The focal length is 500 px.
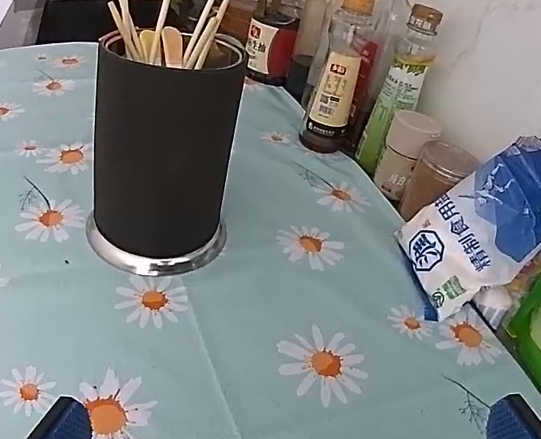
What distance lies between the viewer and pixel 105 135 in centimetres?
33.4

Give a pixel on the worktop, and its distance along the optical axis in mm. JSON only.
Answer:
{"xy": [211, 370], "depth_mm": 317}

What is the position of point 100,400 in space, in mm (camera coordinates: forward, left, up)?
(280, 107, -109)

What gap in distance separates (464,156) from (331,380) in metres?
0.273

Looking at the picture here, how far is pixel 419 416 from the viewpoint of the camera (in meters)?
0.313

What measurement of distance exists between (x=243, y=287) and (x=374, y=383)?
0.125 m

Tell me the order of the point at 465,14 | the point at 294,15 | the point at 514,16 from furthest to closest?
the point at 294,15
the point at 465,14
the point at 514,16

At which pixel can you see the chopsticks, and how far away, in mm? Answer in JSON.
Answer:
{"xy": [128, 21], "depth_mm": 341}

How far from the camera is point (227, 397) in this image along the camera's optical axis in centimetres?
30.1

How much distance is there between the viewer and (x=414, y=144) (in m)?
0.488

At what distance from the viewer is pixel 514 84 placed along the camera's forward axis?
436mm

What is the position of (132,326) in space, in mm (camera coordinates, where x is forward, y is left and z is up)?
(334, 98, -74)

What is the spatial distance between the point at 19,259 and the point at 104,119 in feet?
0.446

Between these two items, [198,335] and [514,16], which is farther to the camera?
[514,16]

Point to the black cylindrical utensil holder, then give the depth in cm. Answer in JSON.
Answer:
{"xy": [166, 161], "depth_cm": 33.3}

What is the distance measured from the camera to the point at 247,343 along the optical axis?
0.341 m

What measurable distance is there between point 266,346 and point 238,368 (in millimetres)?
30

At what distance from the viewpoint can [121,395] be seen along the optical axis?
28.7 centimetres

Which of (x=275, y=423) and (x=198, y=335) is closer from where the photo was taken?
(x=275, y=423)

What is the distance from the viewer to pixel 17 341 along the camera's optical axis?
0.300 meters
